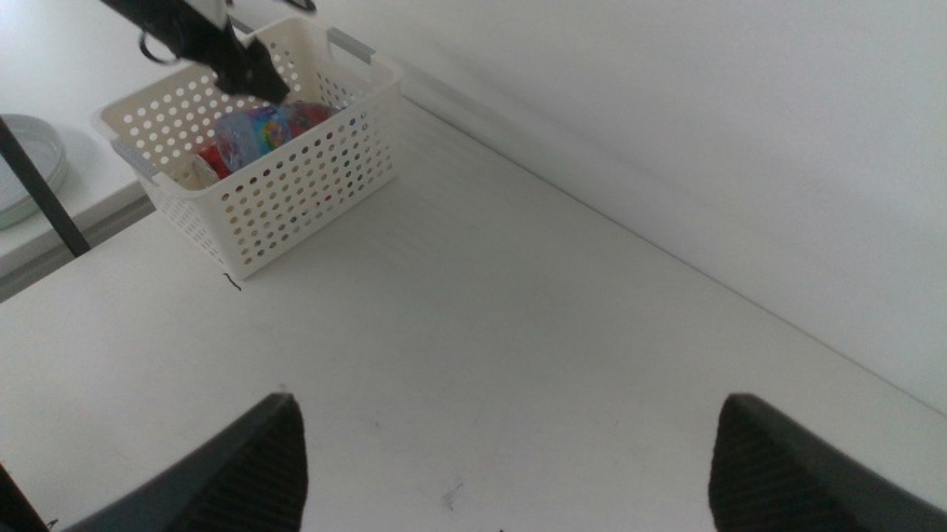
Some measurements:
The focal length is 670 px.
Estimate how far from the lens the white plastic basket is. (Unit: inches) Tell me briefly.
About 25.6 inches from the camera.

